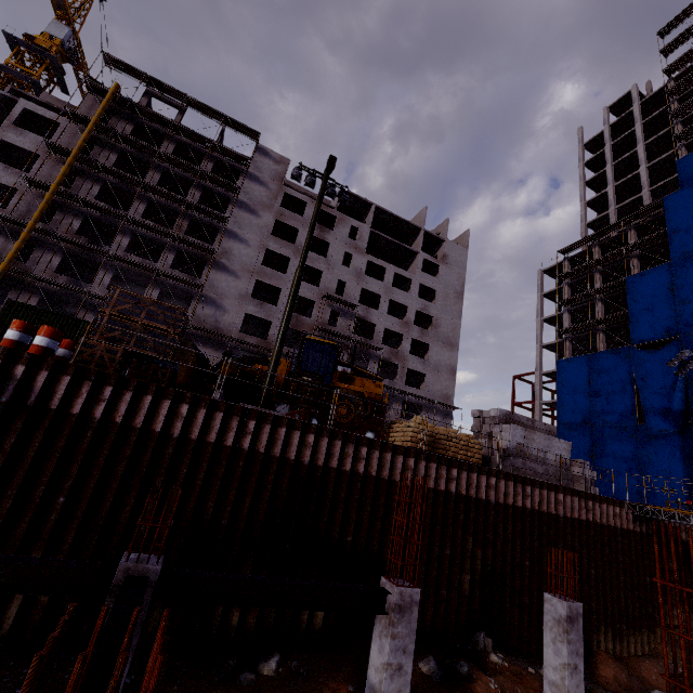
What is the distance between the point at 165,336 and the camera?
11.2 m

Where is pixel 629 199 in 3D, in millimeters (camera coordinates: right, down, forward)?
(38127, -19756, 46656)

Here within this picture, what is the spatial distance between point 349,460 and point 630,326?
38.3 m

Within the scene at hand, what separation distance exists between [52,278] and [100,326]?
87.0ft

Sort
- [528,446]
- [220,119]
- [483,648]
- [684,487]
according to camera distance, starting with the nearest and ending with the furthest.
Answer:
[483,648] < [528,446] < [684,487] < [220,119]

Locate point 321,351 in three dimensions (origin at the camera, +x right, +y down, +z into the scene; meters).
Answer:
(-1.30, 0.25, 17.69)

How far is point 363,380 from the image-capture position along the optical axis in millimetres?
16094

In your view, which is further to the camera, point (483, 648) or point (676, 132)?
point (676, 132)

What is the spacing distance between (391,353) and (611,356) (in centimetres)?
2315

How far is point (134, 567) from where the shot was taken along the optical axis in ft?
17.6

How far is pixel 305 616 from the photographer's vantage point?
401 inches

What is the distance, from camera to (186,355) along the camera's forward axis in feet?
46.9

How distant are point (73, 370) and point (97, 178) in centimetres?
3325

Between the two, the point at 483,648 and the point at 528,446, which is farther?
the point at 528,446

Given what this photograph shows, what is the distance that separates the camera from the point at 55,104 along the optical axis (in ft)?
133

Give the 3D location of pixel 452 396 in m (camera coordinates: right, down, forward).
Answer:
(13.47, 6.43, 44.22)

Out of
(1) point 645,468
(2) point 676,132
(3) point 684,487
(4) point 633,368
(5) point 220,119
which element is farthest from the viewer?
(2) point 676,132

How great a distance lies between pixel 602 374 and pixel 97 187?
177ft

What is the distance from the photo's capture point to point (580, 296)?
4262 centimetres

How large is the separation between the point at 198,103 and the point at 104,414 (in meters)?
41.0

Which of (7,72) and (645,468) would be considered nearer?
(645,468)

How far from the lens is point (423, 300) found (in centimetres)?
4594

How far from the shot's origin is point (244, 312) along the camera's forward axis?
35750 mm
